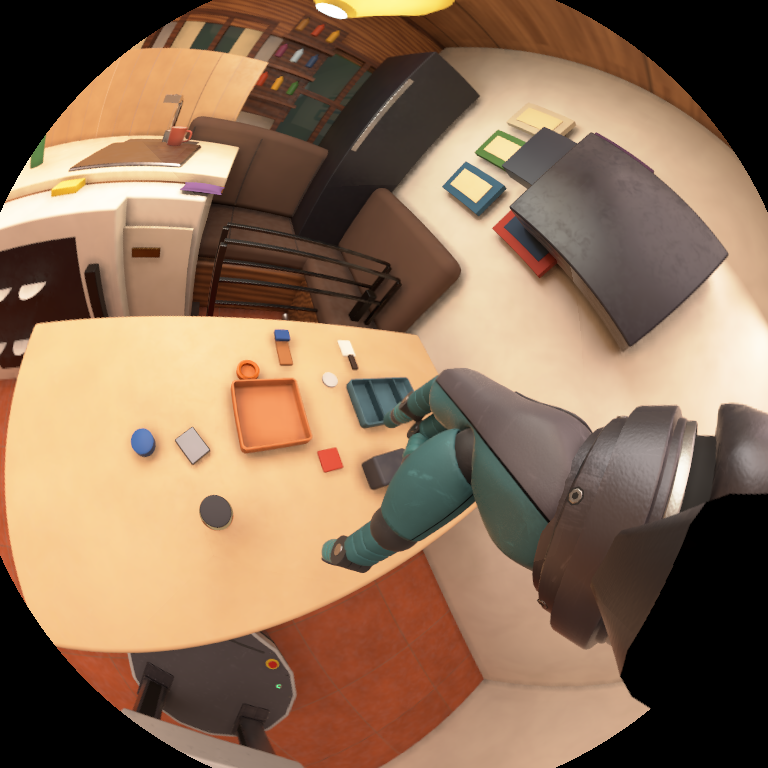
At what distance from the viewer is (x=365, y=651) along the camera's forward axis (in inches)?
29.73

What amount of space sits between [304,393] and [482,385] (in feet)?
1.755

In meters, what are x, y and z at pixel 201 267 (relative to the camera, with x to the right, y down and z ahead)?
(-0.992, -0.633, 1.025)

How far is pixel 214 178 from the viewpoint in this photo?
55.5cm

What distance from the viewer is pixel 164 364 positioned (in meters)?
0.393

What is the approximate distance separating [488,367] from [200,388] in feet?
3.280

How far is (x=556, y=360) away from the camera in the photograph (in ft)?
2.564

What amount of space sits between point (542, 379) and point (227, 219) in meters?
1.851

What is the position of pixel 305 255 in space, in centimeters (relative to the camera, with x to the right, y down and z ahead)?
(-27.6, -45.2, 78.4)

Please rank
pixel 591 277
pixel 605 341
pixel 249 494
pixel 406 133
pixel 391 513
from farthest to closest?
pixel 406 133, pixel 605 341, pixel 591 277, pixel 249 494, pixel 391 513

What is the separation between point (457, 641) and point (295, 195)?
10.345 feet

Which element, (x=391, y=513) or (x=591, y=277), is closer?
(x=391, y=513)

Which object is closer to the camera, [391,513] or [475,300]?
[391,513]

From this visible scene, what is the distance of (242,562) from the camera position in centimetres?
31.1

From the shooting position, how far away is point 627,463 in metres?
0.029

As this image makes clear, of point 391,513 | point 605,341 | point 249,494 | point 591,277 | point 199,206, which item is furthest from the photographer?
point 605,341

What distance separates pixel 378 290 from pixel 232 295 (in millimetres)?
906

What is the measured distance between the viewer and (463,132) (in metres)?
0.888

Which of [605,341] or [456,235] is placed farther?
[456,235]

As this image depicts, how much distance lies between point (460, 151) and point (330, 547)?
5.456 feet

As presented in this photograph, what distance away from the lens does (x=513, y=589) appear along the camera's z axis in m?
0.846

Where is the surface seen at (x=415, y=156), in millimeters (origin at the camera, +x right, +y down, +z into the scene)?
(190, -1372, 1085)

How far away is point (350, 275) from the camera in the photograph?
1.491 m
